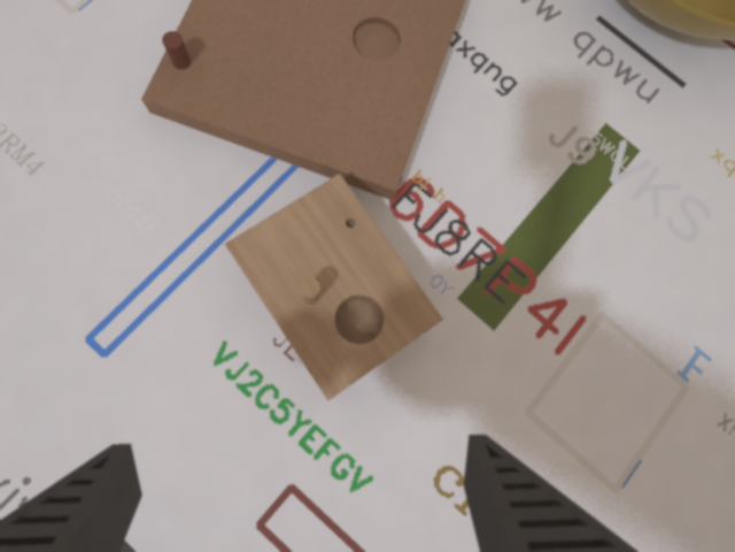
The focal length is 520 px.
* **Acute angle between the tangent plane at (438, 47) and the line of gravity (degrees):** 90°
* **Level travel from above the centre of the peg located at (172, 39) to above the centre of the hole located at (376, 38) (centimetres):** 9.8 centimeters
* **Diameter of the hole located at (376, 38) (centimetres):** 2.5 centimeters
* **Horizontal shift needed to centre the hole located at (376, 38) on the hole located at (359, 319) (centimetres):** 14.7 centimeters
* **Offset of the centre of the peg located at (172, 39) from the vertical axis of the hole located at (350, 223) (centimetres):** 12.0 centimeters
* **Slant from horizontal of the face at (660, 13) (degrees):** 58°
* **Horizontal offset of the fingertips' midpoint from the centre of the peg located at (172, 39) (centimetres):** 18.7 centimeters
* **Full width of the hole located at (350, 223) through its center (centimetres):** 0.4 centimeters
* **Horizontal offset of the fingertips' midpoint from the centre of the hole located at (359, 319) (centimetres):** 5.0 centimeters
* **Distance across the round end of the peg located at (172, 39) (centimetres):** 0.9 centimeters
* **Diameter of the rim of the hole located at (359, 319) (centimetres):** 2.1 centimeters
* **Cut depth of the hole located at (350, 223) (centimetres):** 0.5 centimeters
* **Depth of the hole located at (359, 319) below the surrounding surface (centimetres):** 1.3 centimeters
